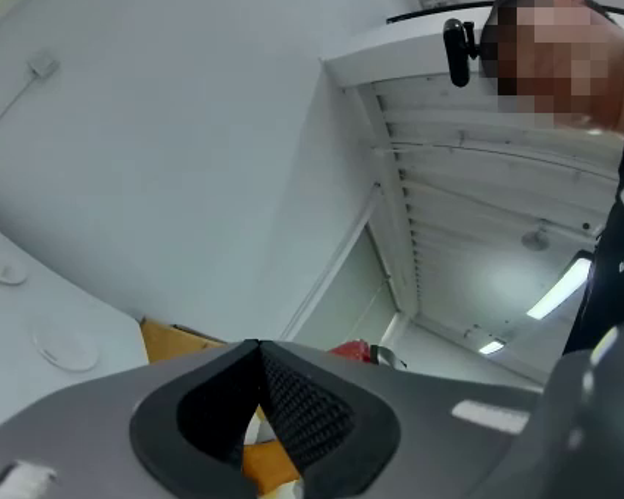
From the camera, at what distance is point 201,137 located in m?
0.755

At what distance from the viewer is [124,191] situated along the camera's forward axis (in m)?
0.594

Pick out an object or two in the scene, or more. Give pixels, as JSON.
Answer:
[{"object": "ceiling strip light", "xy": [561, 295]}]

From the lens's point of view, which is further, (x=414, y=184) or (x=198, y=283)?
(x=414, y=184)

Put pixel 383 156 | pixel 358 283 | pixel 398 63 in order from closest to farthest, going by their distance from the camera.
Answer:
1. pixel 398 63
2. pixel 383 156
3. pixel 358 283

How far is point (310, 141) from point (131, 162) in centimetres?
95.0

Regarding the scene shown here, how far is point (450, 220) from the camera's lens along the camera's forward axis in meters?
2.211

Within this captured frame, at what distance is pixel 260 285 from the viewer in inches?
49.91

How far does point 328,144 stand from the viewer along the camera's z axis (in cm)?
133.6

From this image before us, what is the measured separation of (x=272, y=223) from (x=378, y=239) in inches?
71.71

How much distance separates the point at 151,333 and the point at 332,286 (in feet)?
5.752

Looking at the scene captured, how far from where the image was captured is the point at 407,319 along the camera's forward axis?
505.8cm

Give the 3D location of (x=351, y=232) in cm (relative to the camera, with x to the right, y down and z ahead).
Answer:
(33.0, -13.8, 186.6)

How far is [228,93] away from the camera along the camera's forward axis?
0.768 m

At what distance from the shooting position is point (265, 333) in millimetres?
1451

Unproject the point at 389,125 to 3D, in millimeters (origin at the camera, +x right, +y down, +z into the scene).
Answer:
(639, -942, 1597)

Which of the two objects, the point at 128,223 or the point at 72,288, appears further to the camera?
the point at 128,223

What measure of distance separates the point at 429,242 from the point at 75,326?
3.151 metres
